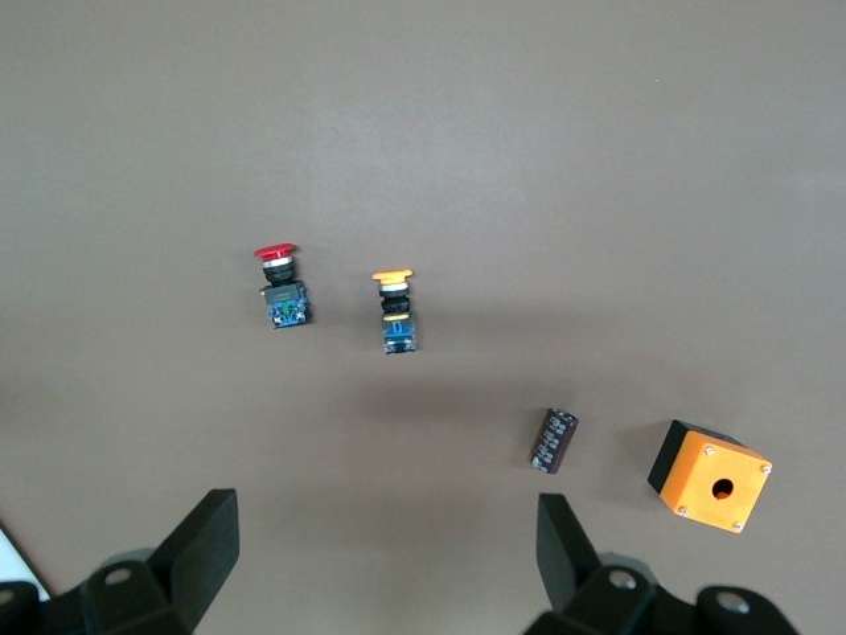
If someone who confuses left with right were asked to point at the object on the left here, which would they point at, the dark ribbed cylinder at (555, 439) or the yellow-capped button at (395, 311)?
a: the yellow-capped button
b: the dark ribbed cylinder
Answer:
b
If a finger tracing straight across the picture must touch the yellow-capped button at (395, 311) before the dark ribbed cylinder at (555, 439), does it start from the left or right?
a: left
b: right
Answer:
a
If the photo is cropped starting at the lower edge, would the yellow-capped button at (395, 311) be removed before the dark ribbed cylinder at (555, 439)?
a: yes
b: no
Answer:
b
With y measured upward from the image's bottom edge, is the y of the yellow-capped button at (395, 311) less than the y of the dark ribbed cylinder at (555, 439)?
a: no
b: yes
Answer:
a
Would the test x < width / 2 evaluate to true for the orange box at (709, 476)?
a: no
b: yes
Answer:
a
